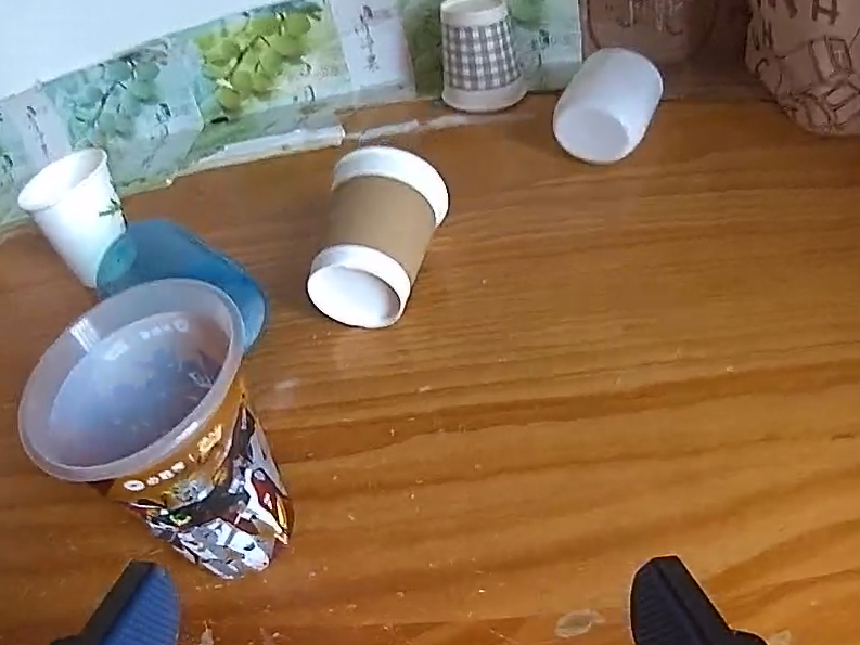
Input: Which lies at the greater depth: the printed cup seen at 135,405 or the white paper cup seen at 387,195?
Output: The white paper cup.
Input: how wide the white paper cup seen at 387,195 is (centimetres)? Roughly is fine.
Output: 5 cm.
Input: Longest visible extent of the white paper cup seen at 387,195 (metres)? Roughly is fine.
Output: 0.10 m.
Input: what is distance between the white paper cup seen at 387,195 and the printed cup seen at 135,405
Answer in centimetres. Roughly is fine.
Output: 17 cm.
